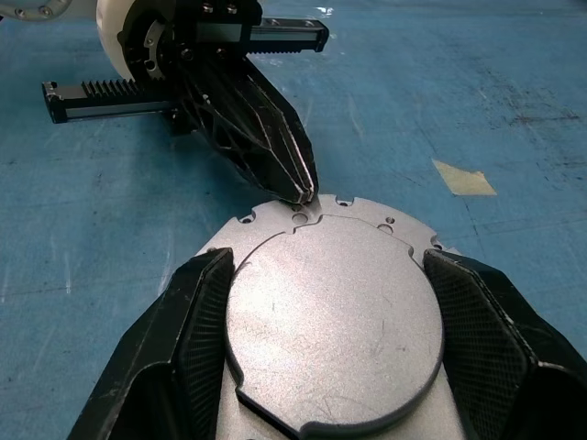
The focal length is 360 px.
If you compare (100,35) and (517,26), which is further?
(517,26)

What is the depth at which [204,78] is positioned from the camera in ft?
0.439

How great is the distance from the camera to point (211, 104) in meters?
0.127

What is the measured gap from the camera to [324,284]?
0.296ft

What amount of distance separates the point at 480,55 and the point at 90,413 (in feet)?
1.117

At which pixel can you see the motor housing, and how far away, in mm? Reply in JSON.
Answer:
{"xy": [274, 225], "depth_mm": 109}

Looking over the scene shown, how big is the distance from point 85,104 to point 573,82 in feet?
1.083

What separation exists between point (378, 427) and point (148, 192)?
0.476 feet

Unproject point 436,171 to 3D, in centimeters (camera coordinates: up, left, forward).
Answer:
(2.7, -8.2, 19.7)

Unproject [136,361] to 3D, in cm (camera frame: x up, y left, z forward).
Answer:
(-2.4, 2.5, 6.0)

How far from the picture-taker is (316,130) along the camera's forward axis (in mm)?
215

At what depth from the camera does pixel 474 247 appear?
0.166 m

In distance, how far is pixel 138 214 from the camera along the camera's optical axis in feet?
0.545

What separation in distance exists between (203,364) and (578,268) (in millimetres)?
177

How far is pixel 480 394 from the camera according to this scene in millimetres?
72

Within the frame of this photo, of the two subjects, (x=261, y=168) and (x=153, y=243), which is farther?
(x=153, y=243)

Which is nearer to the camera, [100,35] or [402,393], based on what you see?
[402,393]

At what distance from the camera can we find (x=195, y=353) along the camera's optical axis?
6.7 centimetres
